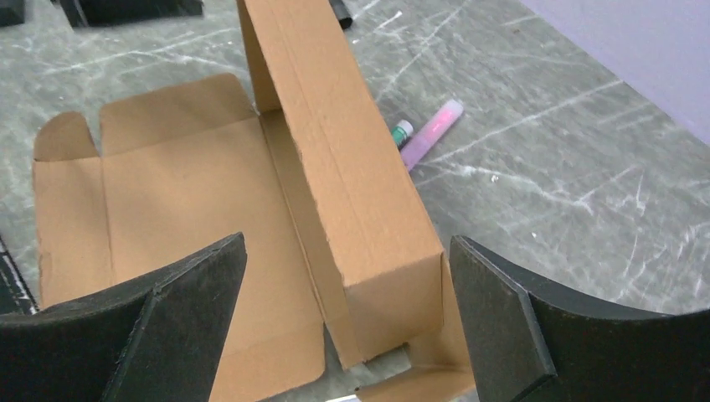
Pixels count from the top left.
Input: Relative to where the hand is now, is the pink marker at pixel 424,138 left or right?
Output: right
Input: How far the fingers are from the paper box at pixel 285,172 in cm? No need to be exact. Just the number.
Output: 27
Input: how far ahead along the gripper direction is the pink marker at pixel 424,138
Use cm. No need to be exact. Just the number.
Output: 24
